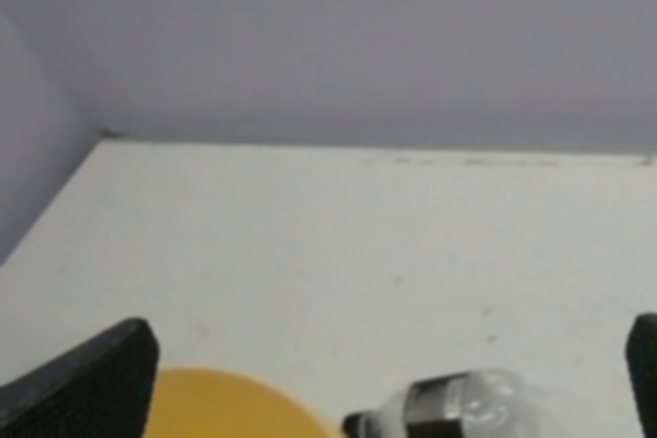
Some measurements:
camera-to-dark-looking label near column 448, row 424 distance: 20.4 in
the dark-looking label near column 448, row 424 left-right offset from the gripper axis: right by 1.3 in
